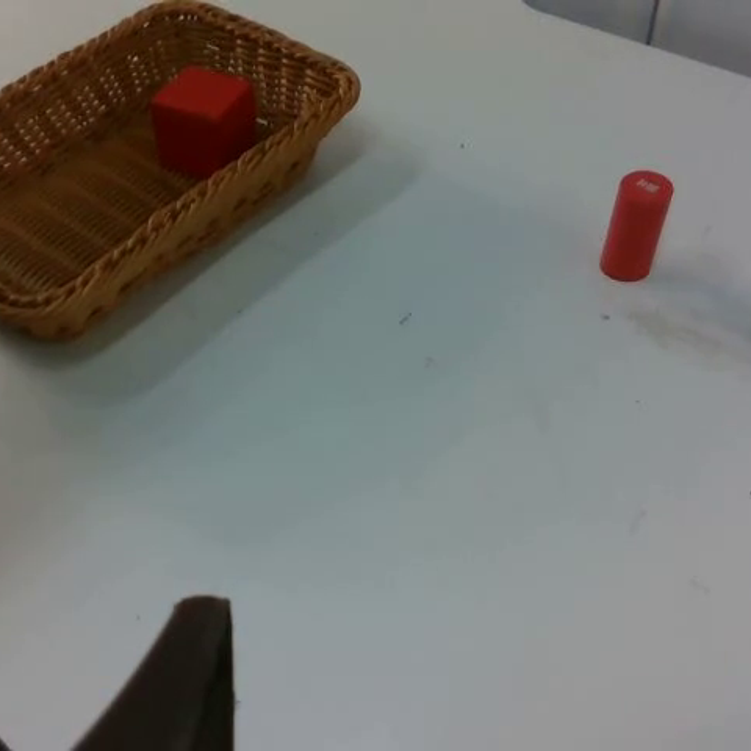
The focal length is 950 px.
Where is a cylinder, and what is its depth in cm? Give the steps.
Pixel: (634, 227)
Opposite edges: (620, 280), (651, 171)
Span in pixels = sqrt((651 - 620)**2 + (280 - 171)**2) = 113 px
Physical span ~ 6.4 cm
Distance from the camera = focal length * physical span / span in pixels = 950 * 6.4 / 113 = 53.8 cm
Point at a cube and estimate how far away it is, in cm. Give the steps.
Pixel: (199, 118)
Opposite edges: (154, 130), (255, 113)
Span in pixels = sqrt((255 - 154)**2 + (130 - 113)**2) = 102 px
Physical span ~ 6.6 cm
Distance from the camera = focal length * physical span / span in pixels = 950 * 6.6 / 102 = 61.5 cm
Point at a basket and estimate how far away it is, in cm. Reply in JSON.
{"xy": [204, 216], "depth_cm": 57.6}
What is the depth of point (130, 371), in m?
0.546
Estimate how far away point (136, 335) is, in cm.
56.6
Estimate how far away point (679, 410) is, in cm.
50.3
